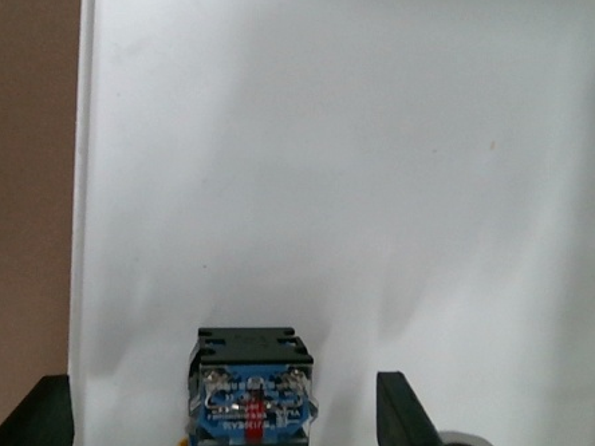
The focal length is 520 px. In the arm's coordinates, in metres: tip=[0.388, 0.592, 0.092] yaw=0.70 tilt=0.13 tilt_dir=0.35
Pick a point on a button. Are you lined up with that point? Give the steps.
Button: at (251, 406)
Spot straight below the gripper: (223, 382)
Offset right in the picture ~ 0.007 m
Offset up in the picture ~ 0.003 m
Picture right, in the arm's axes = (cos(yaw), sin(yaw)) = (cos(0.70), sin(0.70)) = (0.765, 0.644)
Picture up, in the arm's axes = (-sin(yaw), cos(yaw)) = (-0.644, 0.765)
Move = offset right * picture right + offset up * picture up = 0.007 * (0.765, 0.644) + 0.003 * (-0.644, 0.765) = (0.003, 0.007) m
New position = tip + move = (0.388, 0.592) + (0.003, 0.007) = (0.391, 0.599) m
Length of the move = sqrt(0.003**2 + 0.007**2) = 0.008 m
Lined up (within 0.02 m)? 0.008 < 0.02, so yes
